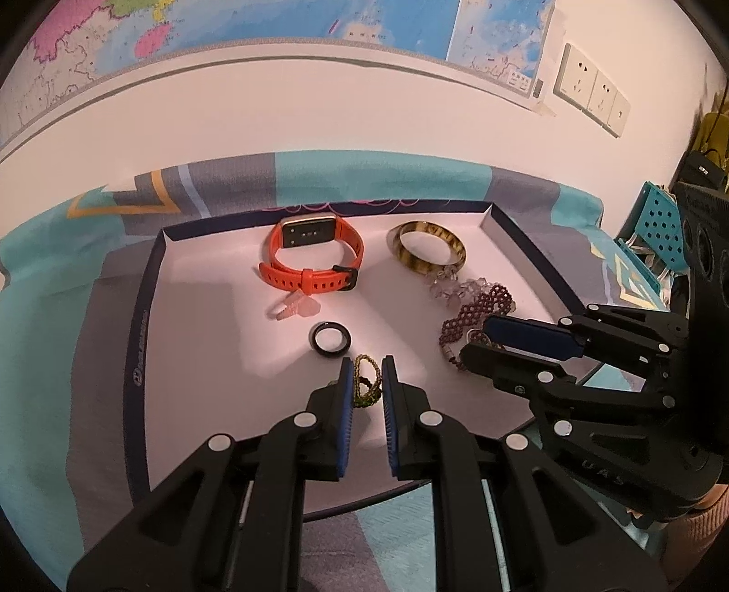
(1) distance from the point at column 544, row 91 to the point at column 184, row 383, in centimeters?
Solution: 47.1 centimeters
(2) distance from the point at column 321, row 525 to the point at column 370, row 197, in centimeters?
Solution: 27.4 centimeters
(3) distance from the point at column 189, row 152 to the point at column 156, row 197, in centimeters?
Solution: 5.3 centimeters
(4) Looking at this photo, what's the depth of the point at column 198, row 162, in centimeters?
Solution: 20.4 centimeters
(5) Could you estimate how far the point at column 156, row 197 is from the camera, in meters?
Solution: 0.195 meters
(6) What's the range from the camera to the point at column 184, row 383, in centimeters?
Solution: 12.3 centimeters
